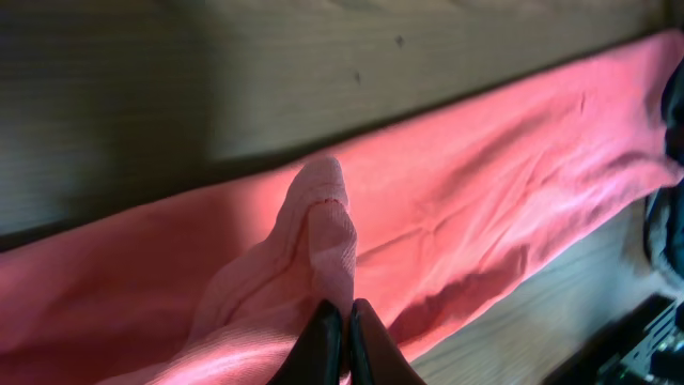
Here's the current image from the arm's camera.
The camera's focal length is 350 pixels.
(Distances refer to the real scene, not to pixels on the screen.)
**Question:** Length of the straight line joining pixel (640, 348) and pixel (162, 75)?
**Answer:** 58.8cm

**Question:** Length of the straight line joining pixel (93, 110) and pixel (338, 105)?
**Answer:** 11.7cm

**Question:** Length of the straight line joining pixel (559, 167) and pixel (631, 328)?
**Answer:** 31.1cm

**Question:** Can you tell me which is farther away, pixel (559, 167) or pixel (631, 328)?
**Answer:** Pixel (631, 328)

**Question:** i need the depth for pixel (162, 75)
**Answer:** 15.4cm

